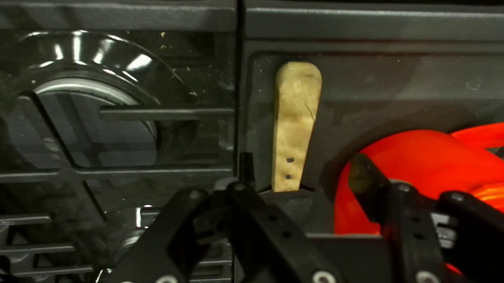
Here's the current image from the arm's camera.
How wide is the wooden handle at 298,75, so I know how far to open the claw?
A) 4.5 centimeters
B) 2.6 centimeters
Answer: B
